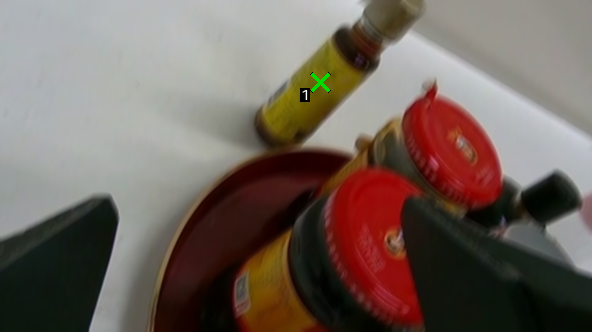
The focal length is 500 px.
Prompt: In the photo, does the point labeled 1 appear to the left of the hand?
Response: no

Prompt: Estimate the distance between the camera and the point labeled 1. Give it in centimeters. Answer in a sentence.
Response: It's roughly 33.1 cm from the lens.

